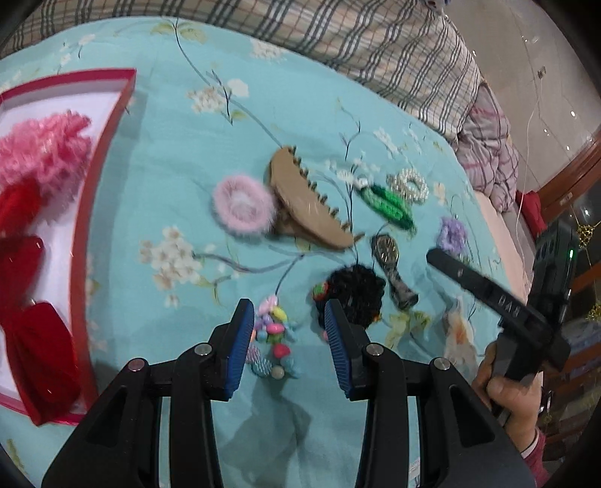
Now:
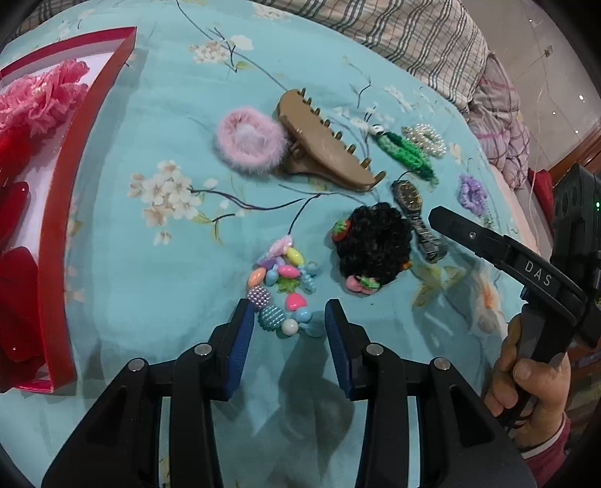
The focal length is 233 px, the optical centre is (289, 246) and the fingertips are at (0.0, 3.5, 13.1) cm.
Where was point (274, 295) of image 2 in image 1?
[263, 349]
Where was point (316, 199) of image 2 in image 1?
[300, 261]
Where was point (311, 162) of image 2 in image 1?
[298, 226]
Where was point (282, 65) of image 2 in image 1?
[276, 114]
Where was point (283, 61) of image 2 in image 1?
[278, 109]
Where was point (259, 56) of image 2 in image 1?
[254, 104]
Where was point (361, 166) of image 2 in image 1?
[342, 229]
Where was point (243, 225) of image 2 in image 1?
[238, 286]
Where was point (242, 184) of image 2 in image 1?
[237, 248]
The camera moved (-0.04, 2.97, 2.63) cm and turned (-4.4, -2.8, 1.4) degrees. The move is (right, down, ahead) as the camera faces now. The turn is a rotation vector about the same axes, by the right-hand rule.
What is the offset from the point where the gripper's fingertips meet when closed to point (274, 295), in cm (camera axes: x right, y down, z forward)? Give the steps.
Same point in image 1: (263, 349)
Lens distortion: too large to triangulate
Estimated depth ~ 13.0 cm
Right of the camera = (x - centre x) * depth / focal length = (274 - 289) * 13.0 / 233 = -0.8 cm
Down from the camera = (y - centre y) * depth / focal length = (295 - 246) * 13.0 / 233 = 2.7 cm
Offset = (right, down, depth) - fingertips = (-0.8, 2.7, 13.0) - (0.0, 3.5, 13.1) = (-0.8, -0.8, -0.1) cm
Would the fingertips close on that exact spot? yes
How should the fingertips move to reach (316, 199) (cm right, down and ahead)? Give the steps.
Same point in image 1: (300, 261)
Lens distortion: small
Without the rotation = (300, 261) rotated by (4.4, 2.8, -1.4) degrees = (312, 243)
Parallax in y = 243 - 199 = 44 px
Pixels from centre = 243 - 246 = -3 px
Depth = (focal length * move down - pixels from centre * move ahead) / parallax = (233 * 2.97 - (-3) * 2.63) / 44 = (692.01 - (-7.89)) / 44 = 699.9 / 44 = 15.9 cm
Right of the camera = (x - centre x) * depth / focal length = (316 - 289) * 15.9 / 233 = 1.8 cm
Down from the camera = (y - centre y) * depth / focal length = (199 - 246) * 15.9 / 233 = -3.2 cm
Offset = (right, down, depth) - fingertips = (1.8, -3.2, 15.9) - (0.0, 3.5, 13.1) = (1.8, -6.7, 2.8) cm
Would the fingertips close on that exact spot? no
